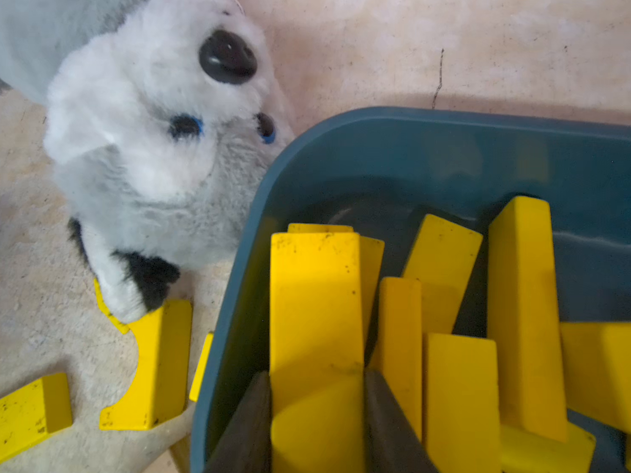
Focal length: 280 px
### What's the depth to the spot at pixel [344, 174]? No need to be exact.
15 cm

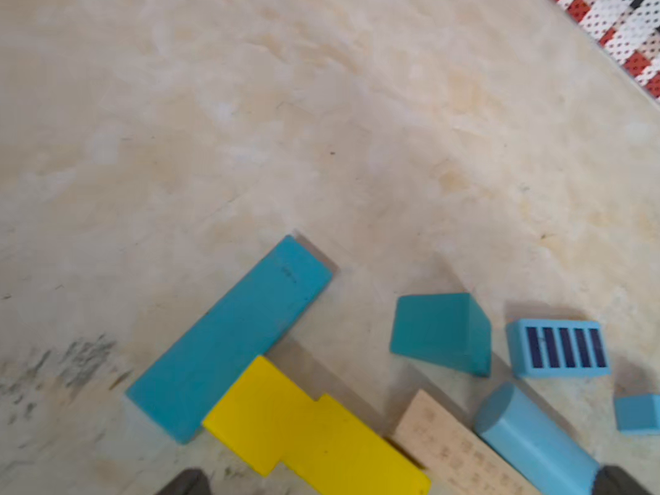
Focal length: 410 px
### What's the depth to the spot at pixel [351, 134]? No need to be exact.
26 cm

